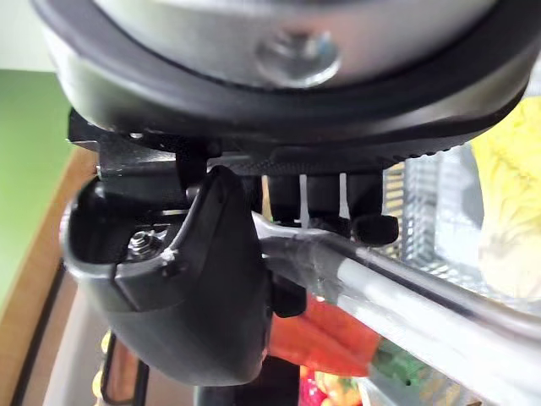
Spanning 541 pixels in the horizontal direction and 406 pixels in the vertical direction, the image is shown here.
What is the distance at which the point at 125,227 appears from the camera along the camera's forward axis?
2.43 inches

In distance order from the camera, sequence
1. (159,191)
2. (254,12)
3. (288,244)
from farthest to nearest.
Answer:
(288,244), (159,191), (254,12)

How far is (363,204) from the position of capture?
12.6 cm

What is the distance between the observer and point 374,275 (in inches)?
2.75

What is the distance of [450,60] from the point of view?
1.82 inches

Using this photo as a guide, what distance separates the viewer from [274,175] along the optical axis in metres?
0.108

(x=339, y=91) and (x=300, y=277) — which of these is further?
(x=300, y=277)

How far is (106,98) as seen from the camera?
47mm

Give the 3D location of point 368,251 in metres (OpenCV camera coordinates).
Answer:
(0.027, 0.013, 0.075)

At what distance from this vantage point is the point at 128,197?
0.202 feet

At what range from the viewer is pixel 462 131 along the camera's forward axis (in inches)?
2.50

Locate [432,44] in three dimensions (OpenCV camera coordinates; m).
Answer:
(0.027, -0.028, 0.044)

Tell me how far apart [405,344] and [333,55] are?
2.74 inches

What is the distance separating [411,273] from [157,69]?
0.072 metres

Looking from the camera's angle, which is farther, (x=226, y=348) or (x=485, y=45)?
(x=226, y=348)

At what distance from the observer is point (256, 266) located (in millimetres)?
81

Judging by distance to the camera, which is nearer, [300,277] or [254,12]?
[254,12]

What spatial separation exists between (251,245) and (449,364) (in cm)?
5.7

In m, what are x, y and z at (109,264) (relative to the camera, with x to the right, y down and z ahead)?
(-0.032, 0.011, 0.050)

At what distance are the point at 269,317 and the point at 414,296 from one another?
0.051 meters

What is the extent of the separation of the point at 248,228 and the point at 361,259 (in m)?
0.034

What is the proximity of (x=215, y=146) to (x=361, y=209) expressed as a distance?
3.38 inches

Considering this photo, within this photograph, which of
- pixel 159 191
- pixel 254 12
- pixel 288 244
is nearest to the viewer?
pixel 254 12
